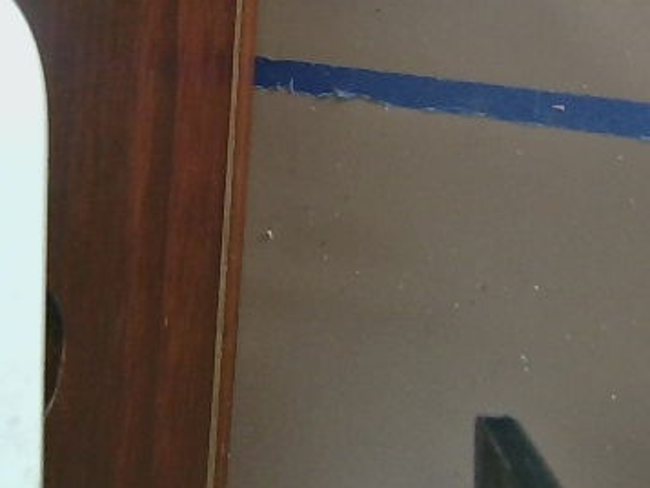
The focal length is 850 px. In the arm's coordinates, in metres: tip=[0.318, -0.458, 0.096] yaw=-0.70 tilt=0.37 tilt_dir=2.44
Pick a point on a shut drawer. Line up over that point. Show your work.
Shut drawer: at (126, 82)
Where the gripper would land: (436, 318)
Offset right in the image ≈ -0.057 m
Offset up in the image ≈ 0.072 m
Image right, in the arm's axes = (cos(yaw), sin(yaw)) = (cos(-0.70), sin(-0.70)) = (0.765, -0.644)
Image up, in the arm's axes = (-sin(yaw), cos(yaw)) = (0.644, 0.765)
Move = offset right × image right + offset up × image up = -0.057 × (0.765, -0.644) + 0.072 × (0.644, 0.765) = (0.003, 0.092) m
New position = tip + move = (0.318, -0.458) + (0.003, 0.092) = (0.321, -0.366) m
Distance to move = √(0.003² + 0.092²) = 0.092 m
Lined up already (within 0.02 m)? 0.092 ≥ 0.02, so no
